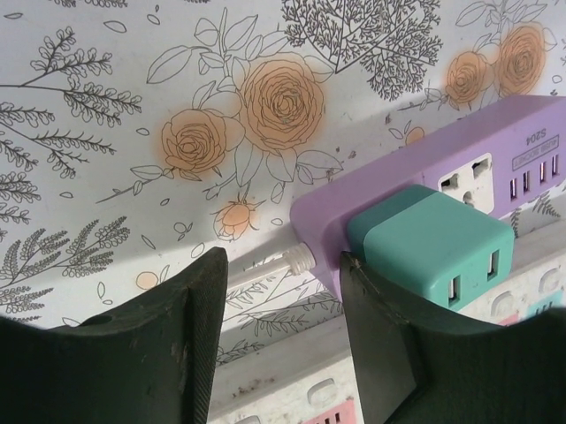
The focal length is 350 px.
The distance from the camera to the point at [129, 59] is 12.6 cm.
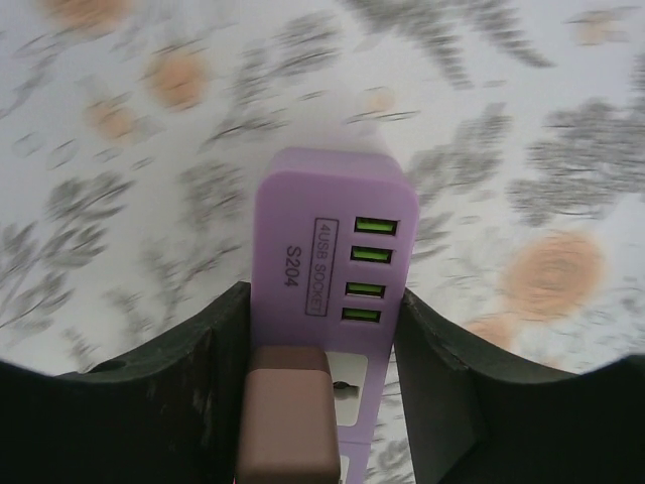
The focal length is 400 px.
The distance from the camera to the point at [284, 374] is 11.3 cm.
